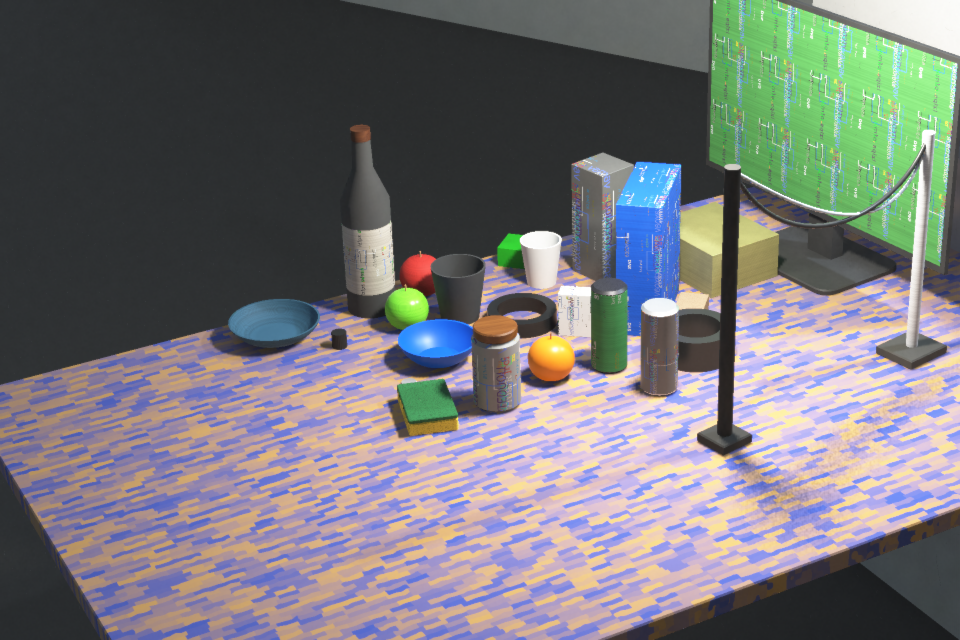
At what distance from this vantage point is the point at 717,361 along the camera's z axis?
2.703 metres

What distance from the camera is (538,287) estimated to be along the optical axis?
2963 millimetres

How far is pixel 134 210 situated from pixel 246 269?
531 mm

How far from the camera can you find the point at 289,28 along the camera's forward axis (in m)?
6.455

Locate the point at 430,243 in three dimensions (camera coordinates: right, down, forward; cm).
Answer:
(-12.9, -19.9, 484.3)

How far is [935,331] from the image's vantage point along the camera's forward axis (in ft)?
9.154

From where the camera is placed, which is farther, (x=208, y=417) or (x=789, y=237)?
(x=789, y=237)

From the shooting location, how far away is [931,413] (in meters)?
2.577

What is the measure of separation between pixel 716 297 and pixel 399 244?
79.55 inches

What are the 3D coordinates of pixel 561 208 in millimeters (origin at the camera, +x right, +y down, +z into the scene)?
(220, -300, 5013)

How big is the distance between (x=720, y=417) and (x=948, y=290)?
1.982ft

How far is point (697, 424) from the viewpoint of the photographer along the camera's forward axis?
2572 mm

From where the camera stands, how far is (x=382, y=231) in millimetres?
2835

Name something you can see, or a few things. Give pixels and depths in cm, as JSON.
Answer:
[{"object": "box", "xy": [649, 236], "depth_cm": 272.8}, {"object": "jar", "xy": [496, 364], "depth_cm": 257.7}]

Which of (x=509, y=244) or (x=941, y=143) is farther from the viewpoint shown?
(x=509, y=244)

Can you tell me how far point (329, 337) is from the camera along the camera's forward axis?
2840 mm

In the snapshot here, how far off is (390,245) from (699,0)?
3.203 meters

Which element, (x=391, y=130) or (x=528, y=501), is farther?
(x=391, y=130)
